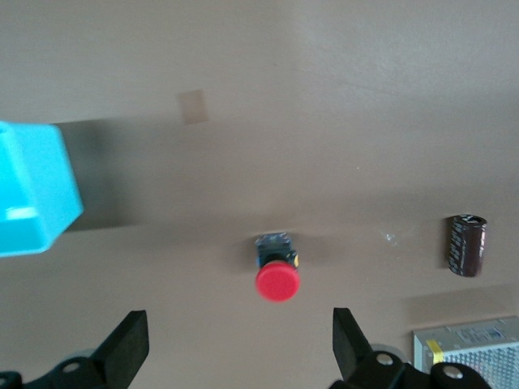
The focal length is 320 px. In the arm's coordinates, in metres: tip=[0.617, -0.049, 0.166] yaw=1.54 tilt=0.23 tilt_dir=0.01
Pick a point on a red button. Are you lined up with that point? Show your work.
Red button: at (278, 279)
Spot straight below the gripper: (249, 205)
Gap right in the image ≈ 0.024 m
Gap up in the image ≈ -0.043 m
Image right, in the arm's axes = (cos(yaw), sin(yaw)) = (cos(1.54), sin(1.54)) = (0.031, 1.000)
Image up, in the arm's axes = (-sin(yaw), cos(yaw)) = (-1.000, 0.031)
Move = gap right × image right + gap up × image up = 0.024 × (0.031, 1.000) + (-0.043) × (-1.000, 0.031) = (0.044, 0.023) m
Target = tip + move = (0.617, -0.049) + (0.044, 0.023) = (0.661, -0.026) m
Distance to move = √(0.044² + 0.023²) = 0.050 m
Lined up (within 0.02 m)? 0.050 ≥ 0.02, so no
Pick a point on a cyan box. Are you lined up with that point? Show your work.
Cyan box: at (28, 190)
Spot straight below the gripper: (249, 205)
Gap right in the image ≈ -0.172 m
Gap up in the image ≈ 0.043 m
Image right, in the arm's axes = (cos(yaw), sin(yaw)) = (cos(1.54), sin(1.54)) = (0.031, 1.000)
Image up, in the arm's axes = (-sin(yaw), cos(yaw)) = (-1.000, 0.031)
Move = gap right × image right + gap up × image up = -0.172 × (0.031, 1.000) + 0.043 × (-1.000, 0.031) = (-0.048, -0.171) m
Target = tip + move = (0.617, -0.049) + (-0.048, -0.171) = (0.569, -0.220) m
Distance to move = √((-0.048)² + (-0.171)²) = 0.178 m
Lined up (within 0.02 m)? 0.178 ≥ 0.02, so no
